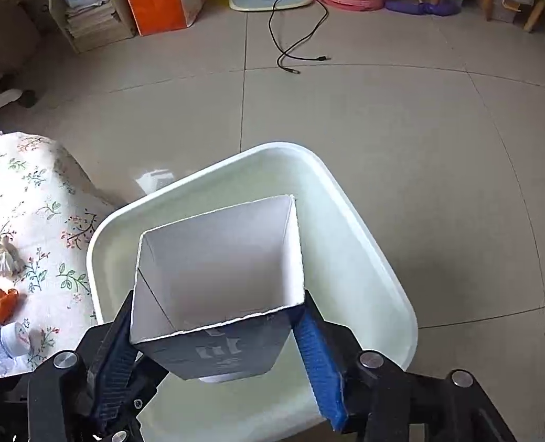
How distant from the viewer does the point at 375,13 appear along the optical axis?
0.798 meters

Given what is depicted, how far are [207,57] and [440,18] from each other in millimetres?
755

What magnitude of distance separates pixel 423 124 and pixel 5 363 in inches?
30.07

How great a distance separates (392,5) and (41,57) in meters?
1.308

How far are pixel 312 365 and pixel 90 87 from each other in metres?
0.977

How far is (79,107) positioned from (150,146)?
329 mm

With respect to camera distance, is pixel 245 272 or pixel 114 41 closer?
pixel 245 272

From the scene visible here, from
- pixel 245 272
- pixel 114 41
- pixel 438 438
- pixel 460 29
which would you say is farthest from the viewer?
pixel 114 41

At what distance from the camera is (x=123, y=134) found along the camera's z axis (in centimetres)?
67.7

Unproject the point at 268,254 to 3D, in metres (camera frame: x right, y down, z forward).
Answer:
(-0.001, 0.015, 0.143)

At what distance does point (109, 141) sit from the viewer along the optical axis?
2.215ft

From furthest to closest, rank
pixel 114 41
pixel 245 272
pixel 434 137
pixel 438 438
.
1. pixel 114 41
2. pixel 434 137
3. pixel 245 272
4. pixel 438 438

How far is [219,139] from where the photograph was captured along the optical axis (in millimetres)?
634

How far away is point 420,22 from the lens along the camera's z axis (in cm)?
77.4

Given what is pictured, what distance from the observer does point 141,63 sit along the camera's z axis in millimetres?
792

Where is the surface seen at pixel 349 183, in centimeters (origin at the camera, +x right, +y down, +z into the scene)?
(13.8, -6.6, 56.5)

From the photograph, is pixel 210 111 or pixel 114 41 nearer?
pixel 210 111

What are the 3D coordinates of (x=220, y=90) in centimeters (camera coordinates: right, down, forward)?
(-11.2, -30.1, 69.7)

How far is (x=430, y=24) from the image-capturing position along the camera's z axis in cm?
76.9

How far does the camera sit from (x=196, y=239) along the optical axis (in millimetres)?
131

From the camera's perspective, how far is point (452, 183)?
0.547 meters

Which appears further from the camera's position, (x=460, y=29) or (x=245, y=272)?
(x=460, y=29)

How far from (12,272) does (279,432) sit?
0.288 metres
